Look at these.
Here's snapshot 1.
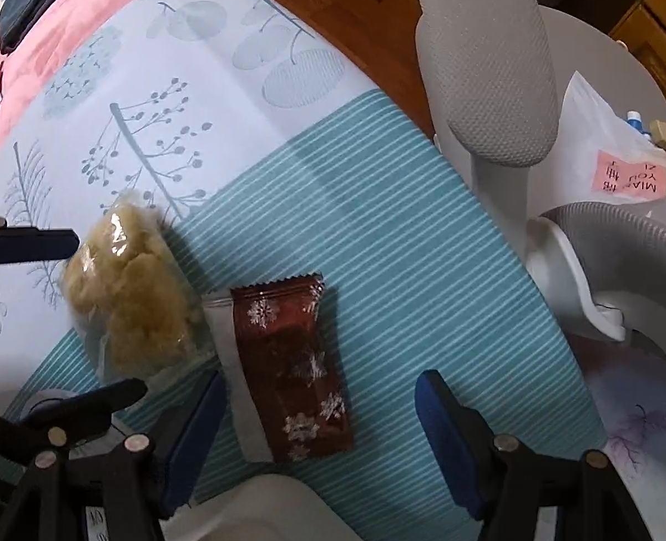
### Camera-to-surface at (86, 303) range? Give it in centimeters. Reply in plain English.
About 12.7 cm from the camera.

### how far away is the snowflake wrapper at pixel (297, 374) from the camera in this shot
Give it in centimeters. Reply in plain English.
Around 13.0 cm.

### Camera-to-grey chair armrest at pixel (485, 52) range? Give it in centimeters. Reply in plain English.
12.3 cm or so.

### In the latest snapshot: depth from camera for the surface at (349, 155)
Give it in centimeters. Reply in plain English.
I'd estimate 14.9 cm.

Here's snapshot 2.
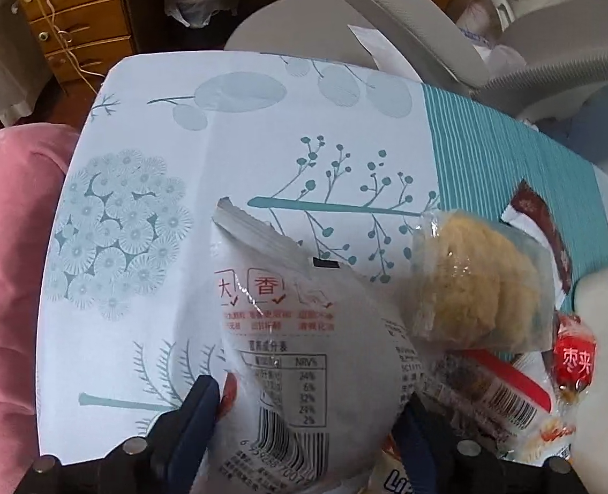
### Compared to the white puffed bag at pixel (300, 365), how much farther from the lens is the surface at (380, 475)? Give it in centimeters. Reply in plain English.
Estimated 2.1 cm.

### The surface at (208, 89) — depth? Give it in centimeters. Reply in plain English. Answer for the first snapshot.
It's about 15.7 cm away.

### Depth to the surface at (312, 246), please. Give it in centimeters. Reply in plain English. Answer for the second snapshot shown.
That's 15.7 cm.

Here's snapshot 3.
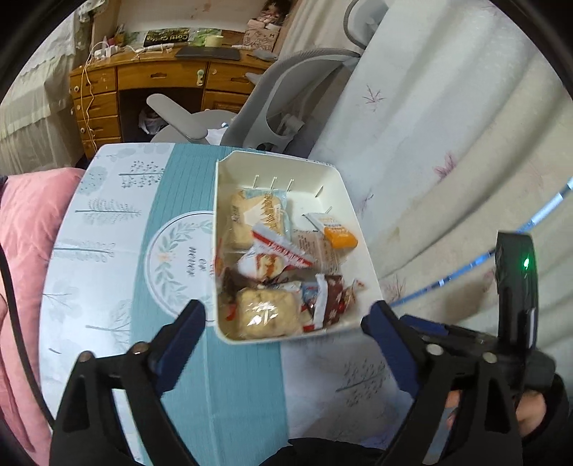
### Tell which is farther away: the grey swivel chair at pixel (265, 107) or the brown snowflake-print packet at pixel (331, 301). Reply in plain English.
I think the grey swivel chair.

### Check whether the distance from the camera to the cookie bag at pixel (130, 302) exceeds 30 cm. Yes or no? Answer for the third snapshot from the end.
no

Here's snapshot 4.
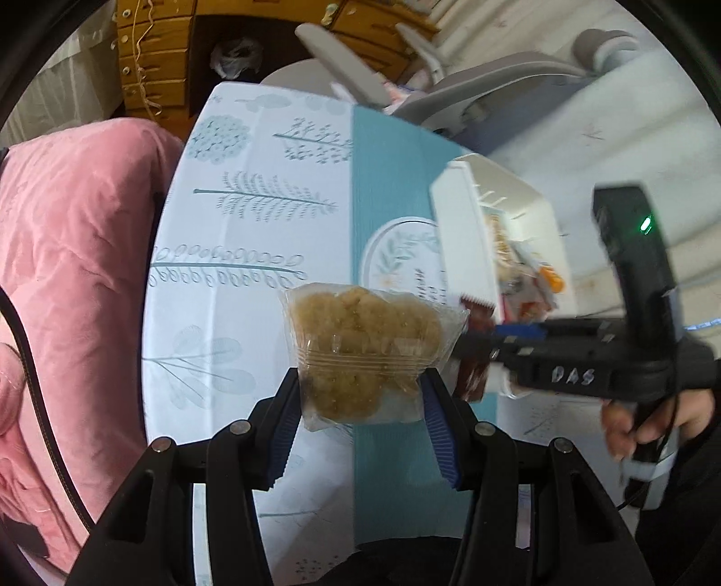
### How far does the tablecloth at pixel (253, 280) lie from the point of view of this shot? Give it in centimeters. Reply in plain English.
Roughly 25.3 cm.

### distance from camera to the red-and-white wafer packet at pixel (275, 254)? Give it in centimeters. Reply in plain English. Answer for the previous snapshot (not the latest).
27.4 cm from the camera.

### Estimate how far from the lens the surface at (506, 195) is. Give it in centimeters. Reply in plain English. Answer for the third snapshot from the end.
Close to 19.6 cm.

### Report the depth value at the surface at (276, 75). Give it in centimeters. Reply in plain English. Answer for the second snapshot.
Estimated at 18.9 cm.

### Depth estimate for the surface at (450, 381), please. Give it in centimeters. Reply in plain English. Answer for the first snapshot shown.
Looks like 14.0 cm.

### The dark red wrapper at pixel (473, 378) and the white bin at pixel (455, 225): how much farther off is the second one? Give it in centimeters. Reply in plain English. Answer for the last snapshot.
17.4 cm behind.

